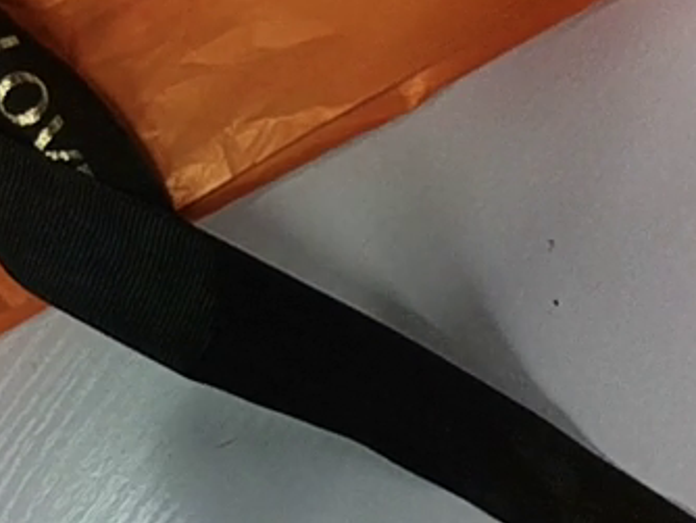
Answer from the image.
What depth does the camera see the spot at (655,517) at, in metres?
Maybe 0.152 metres.
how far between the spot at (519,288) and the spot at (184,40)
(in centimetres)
It's about 8.9 centimetres.
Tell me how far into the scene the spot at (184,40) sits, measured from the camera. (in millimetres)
Looks like 124 millimetres.
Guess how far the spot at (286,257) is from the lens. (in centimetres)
The spot at (286,257) sits about 15.8 centimetres away.
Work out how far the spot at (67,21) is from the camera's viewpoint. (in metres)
About 0.122 metres.
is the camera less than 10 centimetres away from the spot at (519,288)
No.
